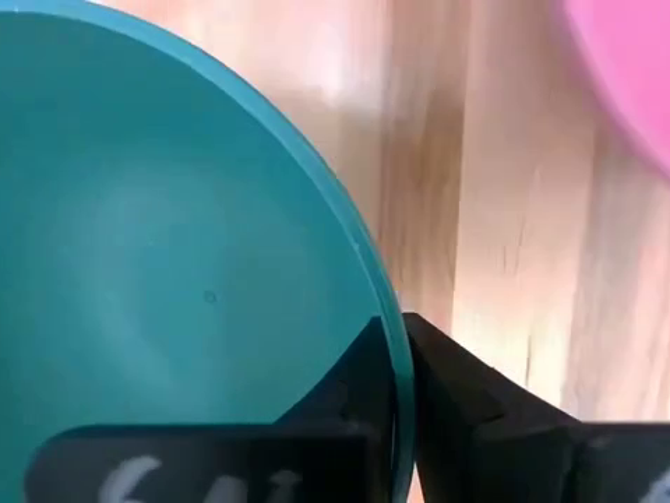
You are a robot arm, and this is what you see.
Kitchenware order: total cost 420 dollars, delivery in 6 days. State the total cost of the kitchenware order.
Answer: 420 dollars
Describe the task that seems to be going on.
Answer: The gripper seems to be picking up or placing a teal bowl by its rim.
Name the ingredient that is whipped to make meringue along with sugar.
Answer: Egg whites
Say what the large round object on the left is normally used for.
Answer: Holding or serving food
Camera distance of pixel <95, 63>? Use cm. Digits only.
Answer: 10
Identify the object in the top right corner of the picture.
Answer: It is a pink item with a curved edge, possibly a bowl or plate.
